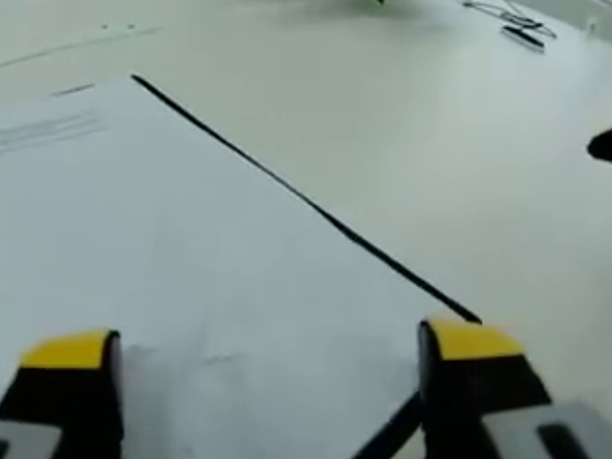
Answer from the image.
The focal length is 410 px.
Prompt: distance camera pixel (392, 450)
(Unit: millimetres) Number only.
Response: 127

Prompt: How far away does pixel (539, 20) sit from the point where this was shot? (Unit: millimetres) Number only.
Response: 1108

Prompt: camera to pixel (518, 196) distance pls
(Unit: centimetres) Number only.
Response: 25.4

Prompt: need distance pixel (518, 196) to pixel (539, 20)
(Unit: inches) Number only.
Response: 50.3

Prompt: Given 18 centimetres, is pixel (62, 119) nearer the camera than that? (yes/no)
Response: no

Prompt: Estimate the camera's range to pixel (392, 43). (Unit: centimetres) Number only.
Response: 48.6

